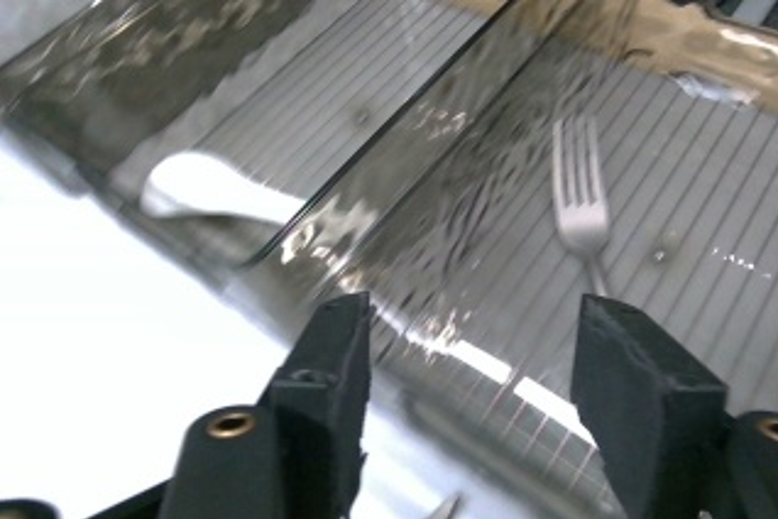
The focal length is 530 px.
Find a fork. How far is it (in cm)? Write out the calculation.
Position in the image: (581, 204)
Opposite edges: (556, 205), (607, 205)
Size in the image = 607 - 556 = 51 px
Physical size ≈ 2.4 cm
Distance from the camera = focal length · physical size / size in the image = 530 · 2.4 / 51 = 24.9 cm
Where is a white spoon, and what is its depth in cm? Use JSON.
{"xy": [206, 184], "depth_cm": 28.1}
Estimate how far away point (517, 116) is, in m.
0.289
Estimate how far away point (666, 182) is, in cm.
25.8
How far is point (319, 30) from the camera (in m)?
0.344
